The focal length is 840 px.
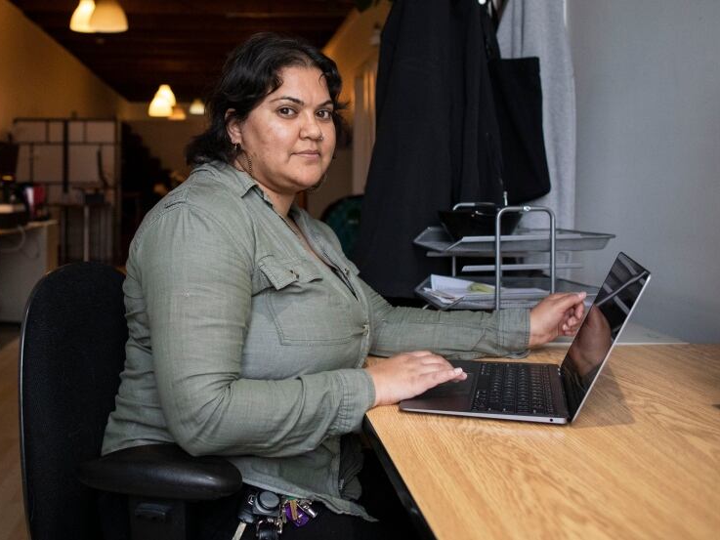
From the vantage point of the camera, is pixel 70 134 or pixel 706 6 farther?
pixel 70 134

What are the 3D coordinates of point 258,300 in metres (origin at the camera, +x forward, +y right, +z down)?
(1.30, -0.16, 0.05)

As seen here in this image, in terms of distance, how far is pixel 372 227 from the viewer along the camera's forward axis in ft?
7.10

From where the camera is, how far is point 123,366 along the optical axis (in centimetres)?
140

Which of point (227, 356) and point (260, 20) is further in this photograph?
point (260, 20)

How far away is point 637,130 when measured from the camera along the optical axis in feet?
6.92

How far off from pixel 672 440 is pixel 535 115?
1.31 metres

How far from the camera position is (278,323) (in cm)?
130

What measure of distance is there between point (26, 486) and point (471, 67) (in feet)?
4.80

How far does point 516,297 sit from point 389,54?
80 cm

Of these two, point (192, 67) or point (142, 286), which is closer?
point (142, 286)

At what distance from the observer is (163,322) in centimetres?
116

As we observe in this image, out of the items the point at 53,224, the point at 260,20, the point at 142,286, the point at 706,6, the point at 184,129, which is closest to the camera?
the point at 142,286

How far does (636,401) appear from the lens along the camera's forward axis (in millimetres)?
1259

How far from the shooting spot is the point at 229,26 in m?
10.7

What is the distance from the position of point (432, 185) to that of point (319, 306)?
2.76 feet

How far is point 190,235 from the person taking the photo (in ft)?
3.98

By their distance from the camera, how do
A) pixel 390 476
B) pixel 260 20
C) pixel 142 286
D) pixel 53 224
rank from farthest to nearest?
pixel 260 20, pixel 53 224, pixel 142 286, pixel 390 476

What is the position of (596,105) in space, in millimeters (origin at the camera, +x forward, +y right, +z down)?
(2356, 665, -462)

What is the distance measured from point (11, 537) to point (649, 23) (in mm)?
2262

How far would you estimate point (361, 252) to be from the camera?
219 cm

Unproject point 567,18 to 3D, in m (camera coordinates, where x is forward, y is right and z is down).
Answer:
(2.59, 0.64, -0.78)

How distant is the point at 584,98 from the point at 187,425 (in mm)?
1726
